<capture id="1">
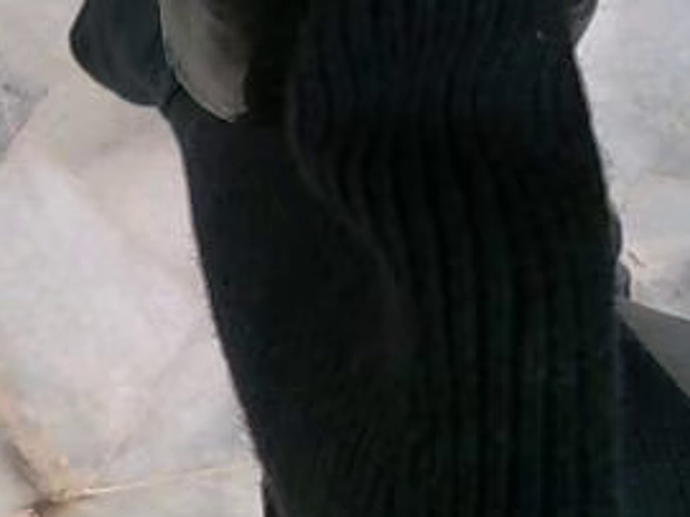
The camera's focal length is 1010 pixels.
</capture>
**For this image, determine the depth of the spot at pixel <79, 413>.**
93.6 centimetres

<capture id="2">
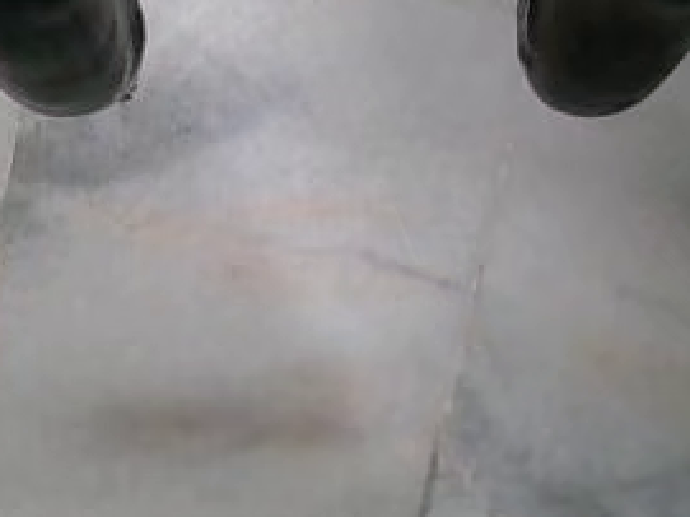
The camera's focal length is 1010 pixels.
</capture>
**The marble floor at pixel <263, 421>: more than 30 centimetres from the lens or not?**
Yes

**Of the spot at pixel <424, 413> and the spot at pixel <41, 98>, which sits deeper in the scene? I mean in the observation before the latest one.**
The spot at pixel <41, 98>

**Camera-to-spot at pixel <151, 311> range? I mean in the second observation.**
67.7 centimetres

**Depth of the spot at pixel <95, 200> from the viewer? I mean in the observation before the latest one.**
86.4 centimetres

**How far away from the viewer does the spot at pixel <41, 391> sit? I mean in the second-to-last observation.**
92.6 centimetres

